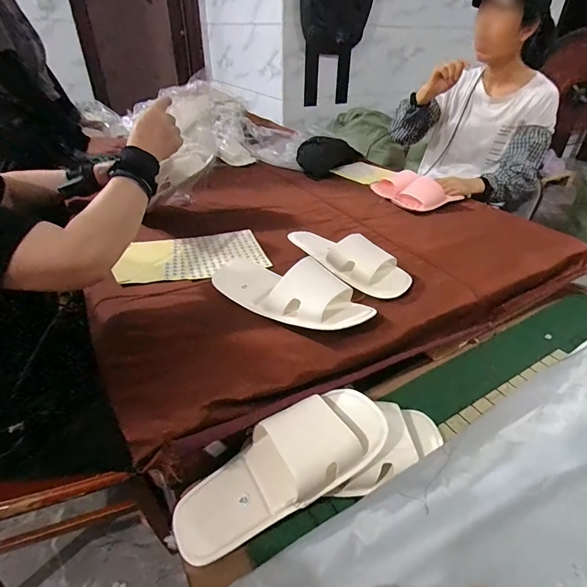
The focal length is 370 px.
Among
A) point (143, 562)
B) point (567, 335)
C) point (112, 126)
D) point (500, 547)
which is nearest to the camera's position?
point (500, 547)

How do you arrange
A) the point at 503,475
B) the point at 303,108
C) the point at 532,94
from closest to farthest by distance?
the point at 503,475 → the point at 532,94 → the point at 303,108

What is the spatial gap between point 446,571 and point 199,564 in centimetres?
27.3

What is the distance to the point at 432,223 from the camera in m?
0.883

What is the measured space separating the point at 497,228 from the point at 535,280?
7.97 inches

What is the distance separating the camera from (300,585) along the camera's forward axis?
1.283 feet

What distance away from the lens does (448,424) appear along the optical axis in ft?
1.803

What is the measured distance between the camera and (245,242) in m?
0.783

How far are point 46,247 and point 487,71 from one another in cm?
134.6

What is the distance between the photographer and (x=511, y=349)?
691mm

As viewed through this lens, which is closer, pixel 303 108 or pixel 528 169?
pixel 528 169

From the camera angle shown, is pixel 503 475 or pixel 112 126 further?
pixel 112 126

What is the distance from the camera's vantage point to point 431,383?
62.3 cm

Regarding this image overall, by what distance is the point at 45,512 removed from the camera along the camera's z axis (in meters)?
1.077

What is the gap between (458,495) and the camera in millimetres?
464

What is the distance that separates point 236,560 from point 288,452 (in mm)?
133

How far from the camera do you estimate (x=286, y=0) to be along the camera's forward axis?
1.987 meters

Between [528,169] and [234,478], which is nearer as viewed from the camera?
[234,478]

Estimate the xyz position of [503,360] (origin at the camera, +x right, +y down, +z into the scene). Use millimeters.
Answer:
(374, 120, 663)

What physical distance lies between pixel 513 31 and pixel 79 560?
188.0 centimetres

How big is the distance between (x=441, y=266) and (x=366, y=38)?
223.7cm

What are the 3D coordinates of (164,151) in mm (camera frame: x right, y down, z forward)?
(-223, -246, 640)

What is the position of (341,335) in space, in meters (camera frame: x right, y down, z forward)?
(0.073, 0.064, 0.566)
